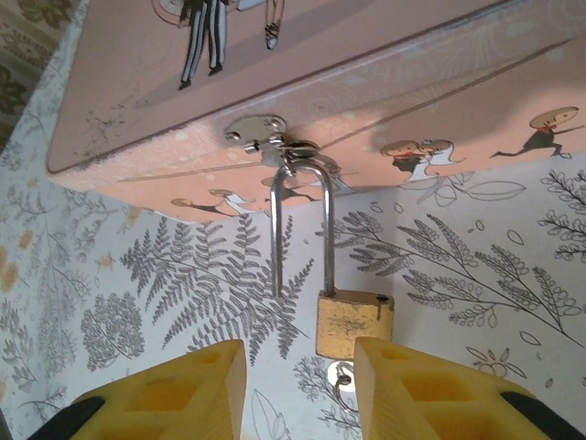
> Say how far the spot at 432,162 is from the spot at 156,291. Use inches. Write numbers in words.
seven inches
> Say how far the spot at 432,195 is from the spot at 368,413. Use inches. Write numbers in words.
four inches
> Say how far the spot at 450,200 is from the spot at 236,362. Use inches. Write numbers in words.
four inches
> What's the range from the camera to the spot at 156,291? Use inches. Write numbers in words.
nine inches
